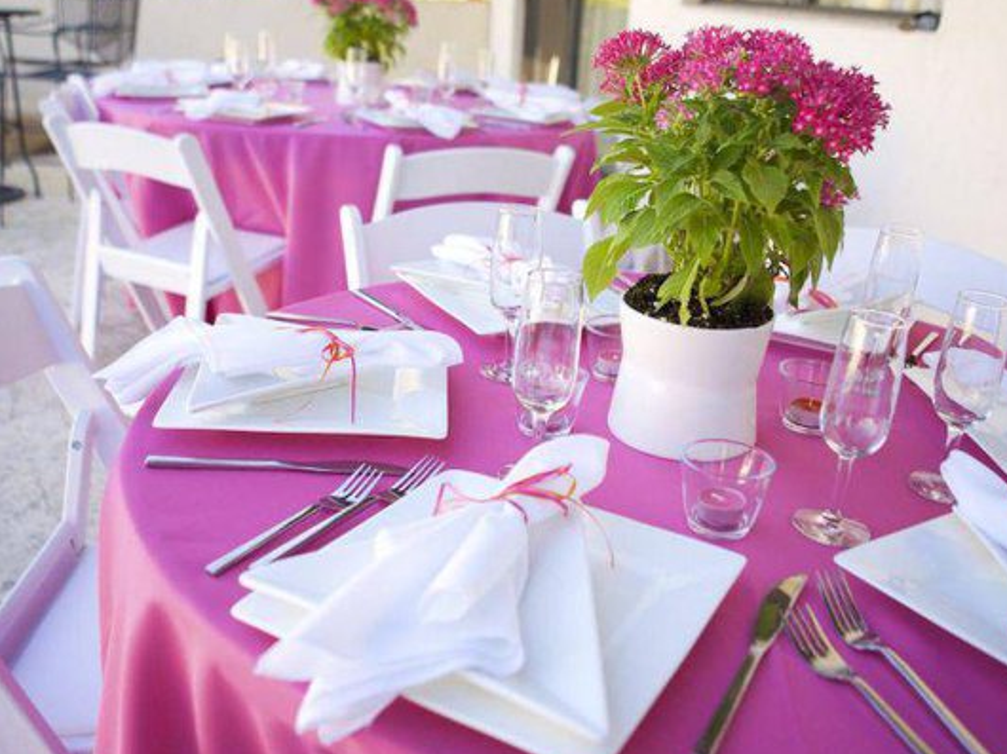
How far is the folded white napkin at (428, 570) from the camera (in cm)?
60.4
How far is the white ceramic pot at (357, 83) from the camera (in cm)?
312.7
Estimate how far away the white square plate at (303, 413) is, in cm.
98.4
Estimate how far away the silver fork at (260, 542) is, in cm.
81.3
